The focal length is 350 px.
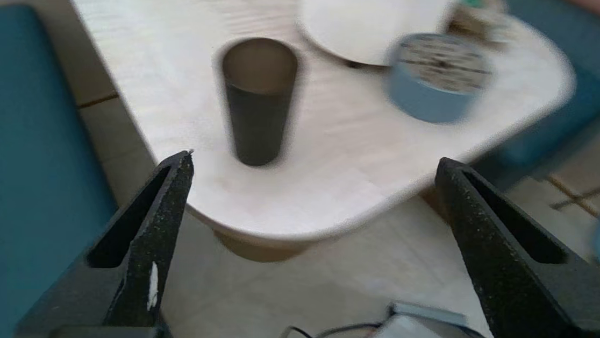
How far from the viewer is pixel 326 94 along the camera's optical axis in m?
0.486

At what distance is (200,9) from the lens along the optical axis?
0.598 m

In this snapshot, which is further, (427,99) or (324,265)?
(324,265)

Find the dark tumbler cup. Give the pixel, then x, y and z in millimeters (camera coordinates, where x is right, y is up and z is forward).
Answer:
(259, 100), at (-36, 59, 304)

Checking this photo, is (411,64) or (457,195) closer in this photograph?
(457,195)

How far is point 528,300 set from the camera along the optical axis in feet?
0.261

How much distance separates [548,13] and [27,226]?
1.527 m

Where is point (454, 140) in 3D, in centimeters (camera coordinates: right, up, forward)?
(19.4, 3.5, 44.9)

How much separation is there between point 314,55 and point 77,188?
0.532 meters

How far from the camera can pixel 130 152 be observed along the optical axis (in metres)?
1.273

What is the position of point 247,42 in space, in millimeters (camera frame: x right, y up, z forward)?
(-51, 120, 331)

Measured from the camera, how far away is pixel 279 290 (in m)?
0.977

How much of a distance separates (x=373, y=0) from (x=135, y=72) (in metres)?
0.330

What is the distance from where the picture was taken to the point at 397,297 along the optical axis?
101.2 centimetres

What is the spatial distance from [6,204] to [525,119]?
2.949ft

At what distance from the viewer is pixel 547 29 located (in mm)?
1165

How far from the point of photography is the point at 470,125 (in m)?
0.472

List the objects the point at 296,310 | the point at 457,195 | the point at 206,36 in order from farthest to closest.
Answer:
1. the point at 296,310
2. the point at 206,36
3. the point at 457,195
